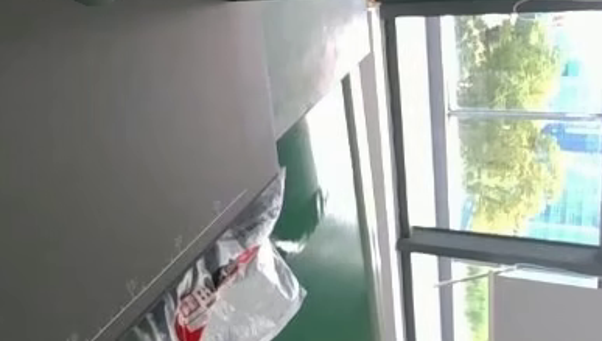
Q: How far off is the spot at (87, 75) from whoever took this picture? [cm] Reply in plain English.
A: Maybe 27.3 centimetres.
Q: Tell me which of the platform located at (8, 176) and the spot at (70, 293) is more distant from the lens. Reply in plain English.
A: The spot at (70, 293) is further away.
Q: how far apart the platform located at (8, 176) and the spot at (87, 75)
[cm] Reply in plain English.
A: 6.0 centimetres
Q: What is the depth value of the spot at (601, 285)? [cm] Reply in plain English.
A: Depth: 156.1 centimetres.
